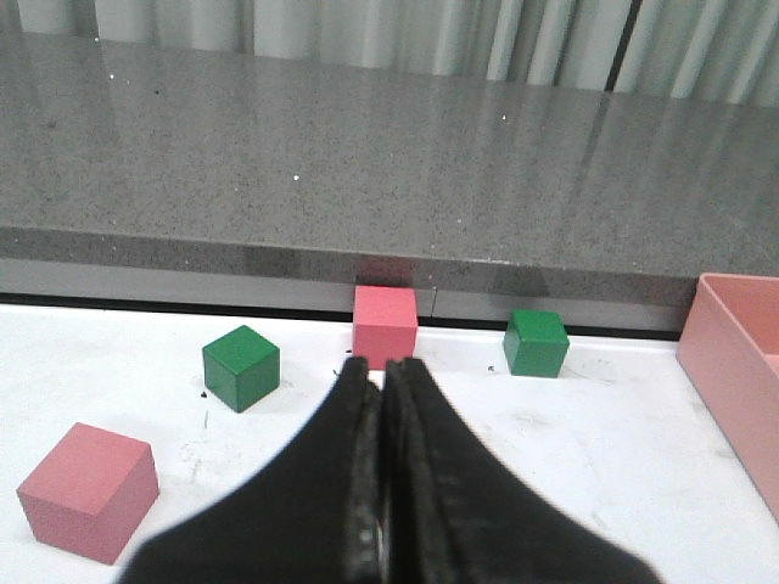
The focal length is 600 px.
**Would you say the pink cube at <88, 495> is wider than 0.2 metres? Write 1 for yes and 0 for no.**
0

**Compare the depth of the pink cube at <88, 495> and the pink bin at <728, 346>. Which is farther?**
the pink bin

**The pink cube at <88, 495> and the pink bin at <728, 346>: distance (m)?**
0.54 metres

